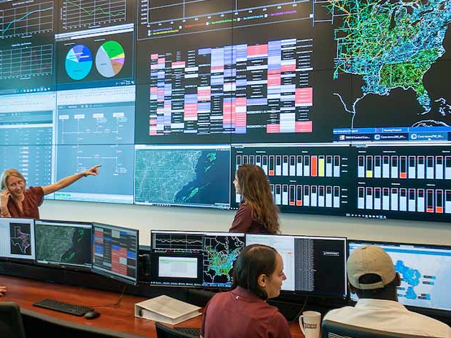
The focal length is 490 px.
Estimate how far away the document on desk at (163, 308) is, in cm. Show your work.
Endpoints: (136, 303), (197, 316)
Actual size ≈ 31.3 cm
Apparent size = √((197 − 136)² + (316 − 303)²) = 62 px
Distance from the camera = focal length × actual size / apparent size = 490 × 31.3 / 62 = 247.4 cm
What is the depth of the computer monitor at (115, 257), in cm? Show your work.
Endpoints: (115, 225), (115, 278)
Actual size ≈ 30.0 cm
Apparent size = 278 − 225 = 53 px
Distance from the camera = focal length × actual size / apparent size = 490 × 30.0 / 53 = 277.4 cm
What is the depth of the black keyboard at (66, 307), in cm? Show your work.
Endpoints: (36, 301), (88, 312)
Actual size ≈ 28.6 cm
Apparent size = √((88 − 36)² + (312 − 301)²) = 53 px
Distance from the camera = focal length × actual size / apparent size = 490 × 28.6 / 53 = 264.4 cm
